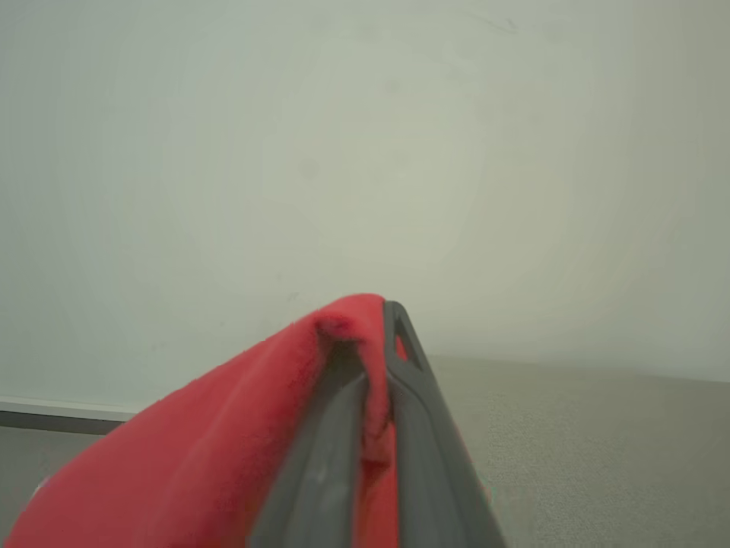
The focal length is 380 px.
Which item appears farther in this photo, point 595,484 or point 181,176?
point 181,176

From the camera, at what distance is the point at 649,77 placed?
55.7 cm

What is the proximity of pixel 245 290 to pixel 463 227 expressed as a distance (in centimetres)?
39.7

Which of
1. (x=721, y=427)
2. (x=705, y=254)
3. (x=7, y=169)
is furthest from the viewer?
(x=705, y=254)

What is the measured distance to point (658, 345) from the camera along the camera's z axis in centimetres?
75.1

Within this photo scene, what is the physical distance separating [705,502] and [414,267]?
49.7cm

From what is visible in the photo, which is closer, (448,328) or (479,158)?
(479,158)

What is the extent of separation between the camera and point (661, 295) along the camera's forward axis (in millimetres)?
709

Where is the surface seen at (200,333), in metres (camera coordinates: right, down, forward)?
(-0.296, 0.109, 0.674)

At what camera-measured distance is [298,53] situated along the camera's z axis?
54.6 centimetres

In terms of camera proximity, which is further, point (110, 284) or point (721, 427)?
point (110, 284)

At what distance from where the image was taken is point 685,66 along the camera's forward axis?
549mm

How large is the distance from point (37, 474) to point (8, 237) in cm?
39.5

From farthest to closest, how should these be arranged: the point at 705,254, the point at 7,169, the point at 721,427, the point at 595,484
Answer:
the point at 705,254
the point at 7,169
the point at 721,427
the point at 595,484

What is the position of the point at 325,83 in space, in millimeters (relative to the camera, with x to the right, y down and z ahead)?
(-57, -278, 562)

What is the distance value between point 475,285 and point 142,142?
1.935 ft

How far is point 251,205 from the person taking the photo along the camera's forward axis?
61.3 cm

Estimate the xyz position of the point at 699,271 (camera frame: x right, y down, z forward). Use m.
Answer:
(0.693, -0.009, 0.695)

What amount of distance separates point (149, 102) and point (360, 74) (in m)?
0.306

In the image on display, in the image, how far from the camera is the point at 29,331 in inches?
25.53

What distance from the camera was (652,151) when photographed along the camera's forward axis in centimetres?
60.2

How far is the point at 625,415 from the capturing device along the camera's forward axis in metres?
0.449

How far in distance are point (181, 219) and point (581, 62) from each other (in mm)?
670
